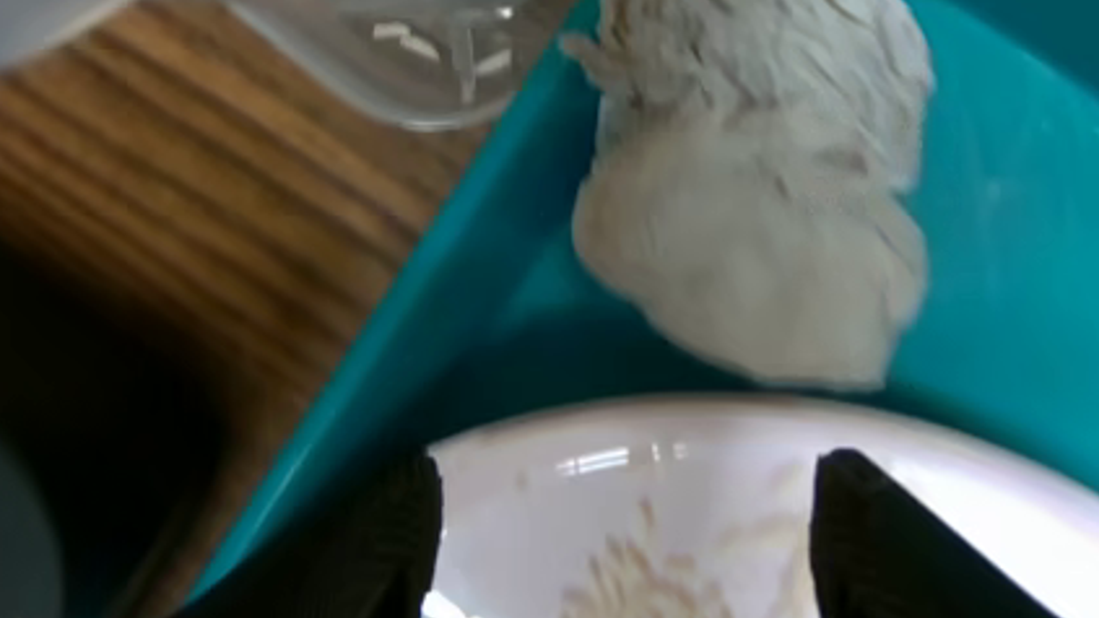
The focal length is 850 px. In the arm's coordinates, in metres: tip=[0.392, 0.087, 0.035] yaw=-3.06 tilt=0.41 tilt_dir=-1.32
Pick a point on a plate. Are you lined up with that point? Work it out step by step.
Plate: at (630, 505)
Going straight down, the gripper lands at: (629, 440)
Offset right in the image ≈ -0.001 m
Offset up in the image ≈ -0.016 m
Image right, in the arm's axes = (cos(yaw), sin(yaw)) = (cos(-3.06), sin(-3.06)) = (-0.997, -0.082)
Image up, in the arm's axes = (-sin(yaw), cos(yaw)) = (0.082, -0.997)
Move = offset right · image right + offset up · image up = -0.001 · (-0.997, -0.082) + (-0.016) · (0.082, -0.997) = (0.000, 0.016) m
New position = tip + move = (0.392, 0.087) + (0.000, 0.016) = (0.392, 0.103) m
Length of the move = √(0.000² + 0.016²) = 0.016 m
Lined up (within 0.02 m)? 0.016 < 0.02, so yes
